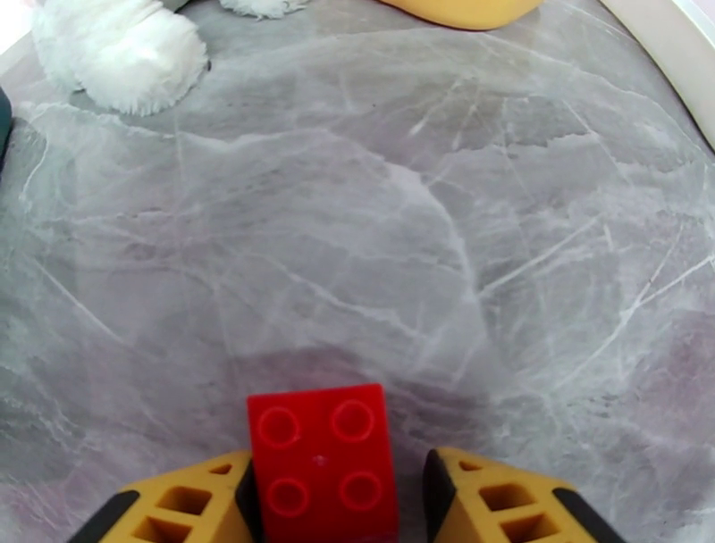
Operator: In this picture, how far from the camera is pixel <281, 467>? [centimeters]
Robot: ~7.2 centimeters
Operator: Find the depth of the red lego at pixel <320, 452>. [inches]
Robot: ~2.9 inches
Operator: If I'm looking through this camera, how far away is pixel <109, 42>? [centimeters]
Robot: ~9.8 centimeters
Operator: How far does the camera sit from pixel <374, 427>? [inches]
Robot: ~2.9 inches
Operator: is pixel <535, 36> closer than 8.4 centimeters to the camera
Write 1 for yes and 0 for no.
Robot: 0
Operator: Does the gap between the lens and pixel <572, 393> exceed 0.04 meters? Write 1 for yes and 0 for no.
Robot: 1
